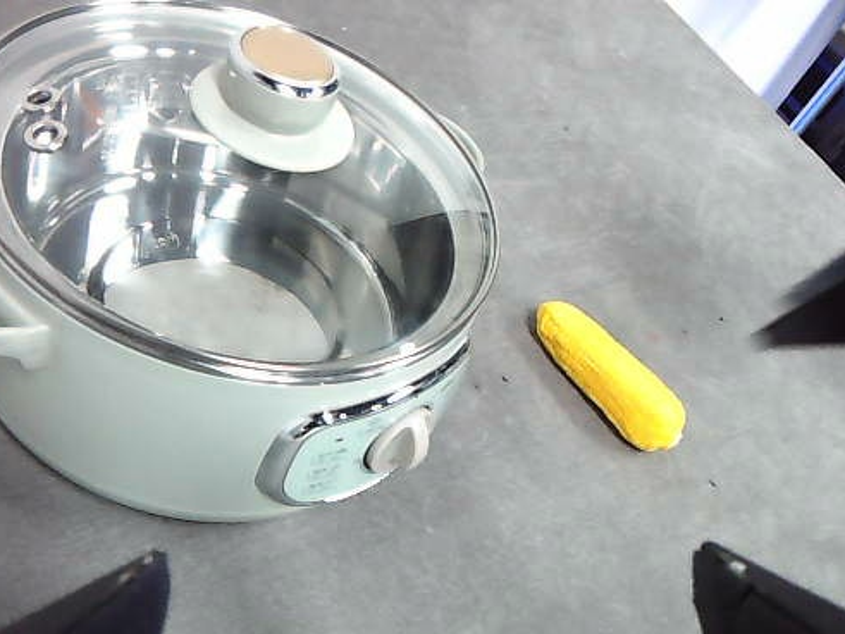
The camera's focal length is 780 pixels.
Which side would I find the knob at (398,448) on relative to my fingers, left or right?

Looks like left.

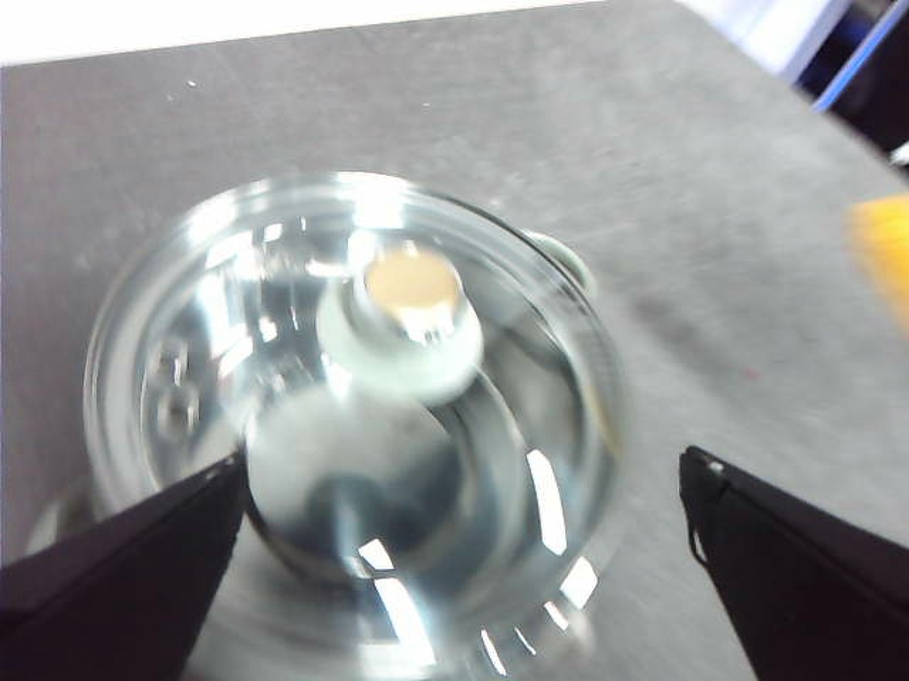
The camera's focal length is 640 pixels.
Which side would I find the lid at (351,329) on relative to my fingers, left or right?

Looks like left.

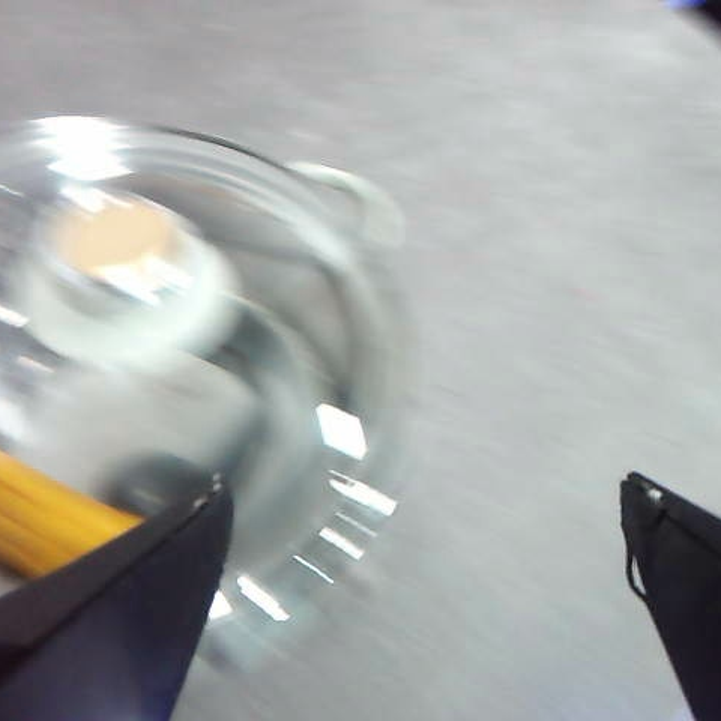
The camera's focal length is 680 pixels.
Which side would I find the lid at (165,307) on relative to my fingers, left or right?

Looks like left.

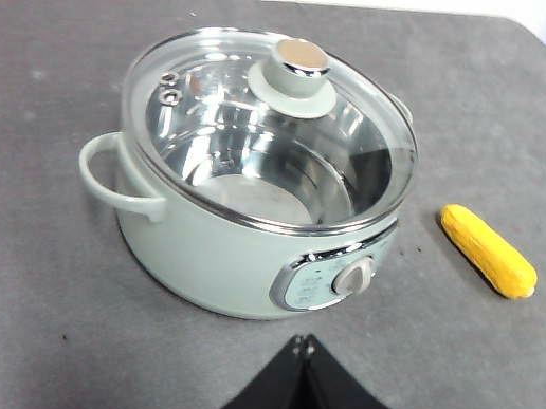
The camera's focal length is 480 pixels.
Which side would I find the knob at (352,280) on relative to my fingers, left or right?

Looks like right.

